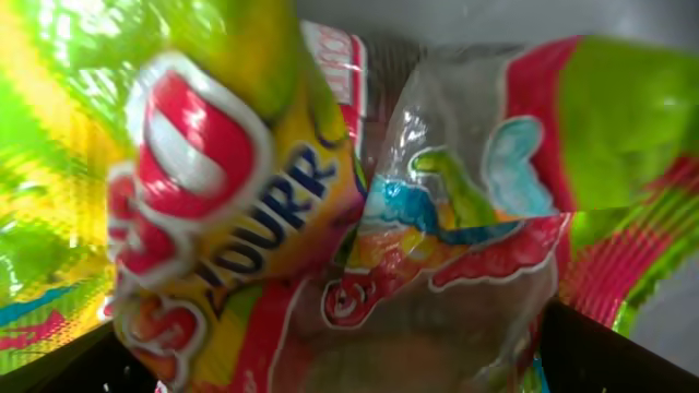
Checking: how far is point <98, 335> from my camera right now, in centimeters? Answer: 7.1
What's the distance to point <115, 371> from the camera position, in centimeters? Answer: 7.2
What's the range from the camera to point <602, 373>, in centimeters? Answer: 7.0
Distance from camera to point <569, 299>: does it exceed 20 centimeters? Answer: no
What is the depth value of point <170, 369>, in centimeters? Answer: 6.8
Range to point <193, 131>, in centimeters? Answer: 6.3
